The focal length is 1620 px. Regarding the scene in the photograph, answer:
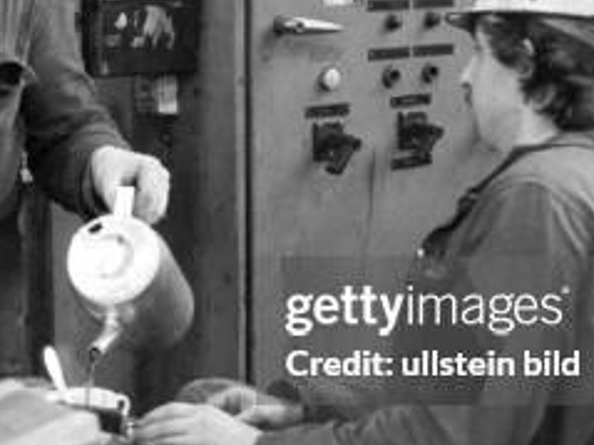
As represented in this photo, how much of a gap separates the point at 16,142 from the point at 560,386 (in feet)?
3.34

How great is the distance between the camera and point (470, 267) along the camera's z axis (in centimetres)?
183

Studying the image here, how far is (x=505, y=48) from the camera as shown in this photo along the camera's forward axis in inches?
78.2

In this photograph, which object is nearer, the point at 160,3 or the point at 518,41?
the point at 518,41

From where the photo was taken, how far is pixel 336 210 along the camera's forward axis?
155 inches

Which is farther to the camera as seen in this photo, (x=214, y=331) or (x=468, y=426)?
(x=214, y=331)

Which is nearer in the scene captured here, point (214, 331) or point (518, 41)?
point (518, 41)

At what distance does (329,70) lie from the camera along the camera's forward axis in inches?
150

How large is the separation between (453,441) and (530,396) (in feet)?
0.32

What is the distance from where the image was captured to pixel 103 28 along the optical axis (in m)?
3.49

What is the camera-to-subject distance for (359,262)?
13.1 feet

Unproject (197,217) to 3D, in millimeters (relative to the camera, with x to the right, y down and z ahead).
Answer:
(-231, -11, 3763)

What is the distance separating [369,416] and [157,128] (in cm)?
206

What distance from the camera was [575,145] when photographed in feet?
6.35

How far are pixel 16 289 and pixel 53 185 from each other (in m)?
0.18

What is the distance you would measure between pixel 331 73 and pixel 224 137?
12.7 inches

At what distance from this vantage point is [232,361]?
12.3 ft

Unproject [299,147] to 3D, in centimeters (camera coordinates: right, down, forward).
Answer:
(1, -17, 380)

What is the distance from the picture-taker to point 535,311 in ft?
5.80

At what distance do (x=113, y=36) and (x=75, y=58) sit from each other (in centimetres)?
95

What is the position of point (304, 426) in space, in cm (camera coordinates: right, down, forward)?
(1, 23, 187)
